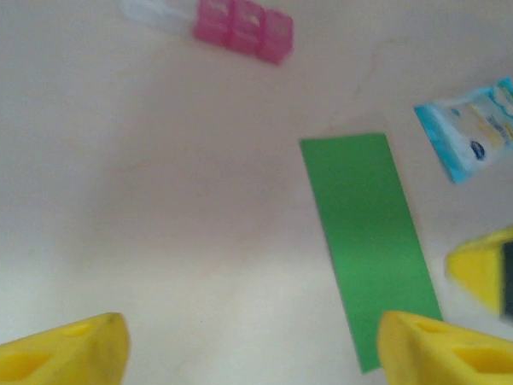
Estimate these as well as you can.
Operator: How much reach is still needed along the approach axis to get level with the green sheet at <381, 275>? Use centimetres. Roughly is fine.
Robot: About 17 cm
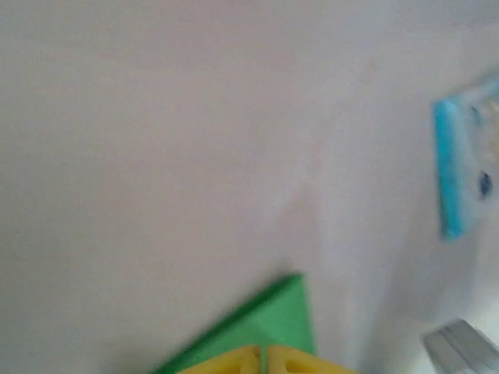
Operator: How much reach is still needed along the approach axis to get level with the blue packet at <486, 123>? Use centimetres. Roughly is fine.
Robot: About 23 cm
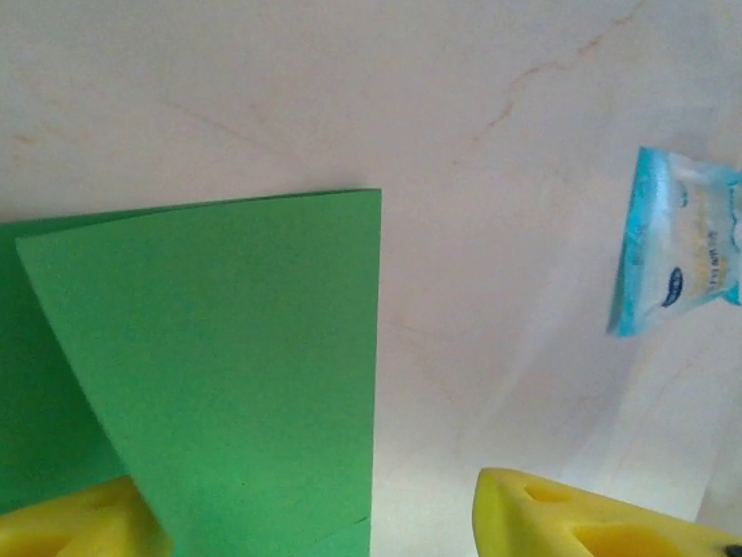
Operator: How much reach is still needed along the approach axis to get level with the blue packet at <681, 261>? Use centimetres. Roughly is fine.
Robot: About 20 cm
